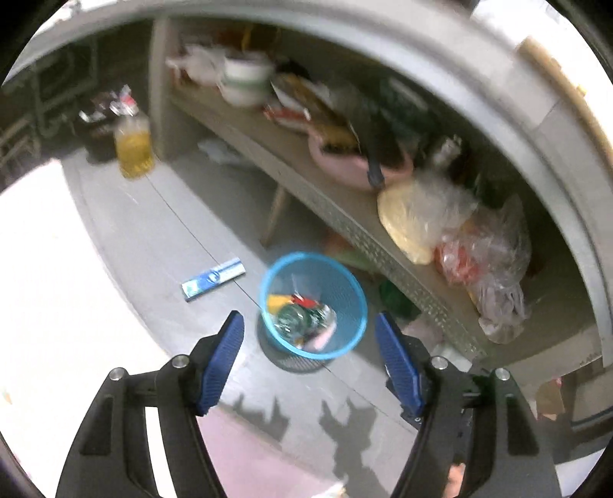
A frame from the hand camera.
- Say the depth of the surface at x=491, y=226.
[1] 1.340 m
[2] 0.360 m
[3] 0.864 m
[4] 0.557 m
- 2
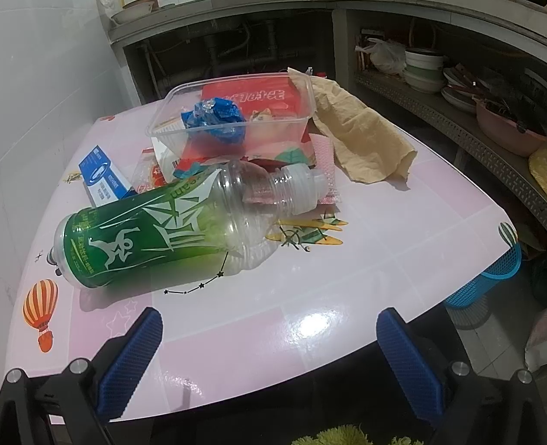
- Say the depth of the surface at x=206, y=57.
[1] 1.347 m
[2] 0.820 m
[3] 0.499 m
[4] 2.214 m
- 1
